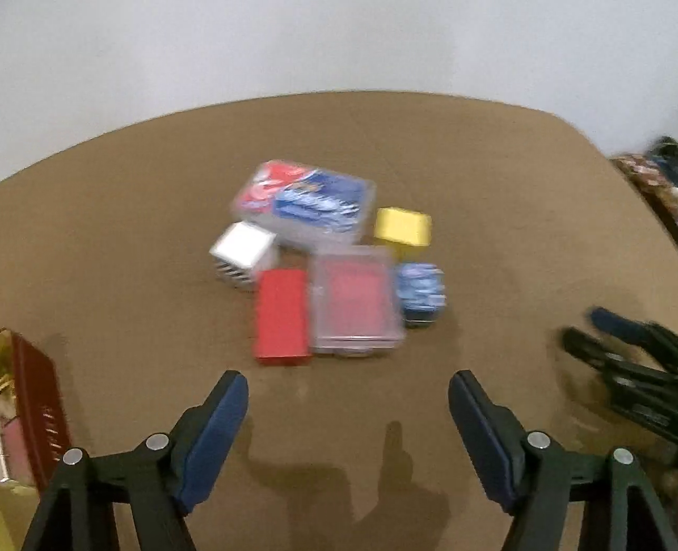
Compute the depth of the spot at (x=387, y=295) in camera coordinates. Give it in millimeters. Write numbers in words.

one hundred eighty-two millimetres

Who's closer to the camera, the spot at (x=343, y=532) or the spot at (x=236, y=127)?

the spot at (x=343, y=532)

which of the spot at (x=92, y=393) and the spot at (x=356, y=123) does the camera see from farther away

the spot at (x=356, y=123)

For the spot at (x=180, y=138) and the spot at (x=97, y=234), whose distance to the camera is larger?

the spot at (x=180, y=138)

